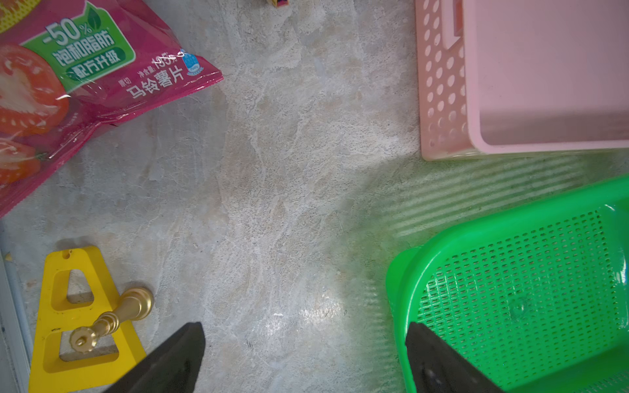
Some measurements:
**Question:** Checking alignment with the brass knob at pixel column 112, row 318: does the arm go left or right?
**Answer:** Left.

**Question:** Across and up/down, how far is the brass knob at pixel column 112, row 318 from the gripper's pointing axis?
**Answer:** 16.1 cm to the left, 7.3 cm down.

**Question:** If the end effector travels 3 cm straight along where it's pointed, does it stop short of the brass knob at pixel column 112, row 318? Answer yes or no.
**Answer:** Yes

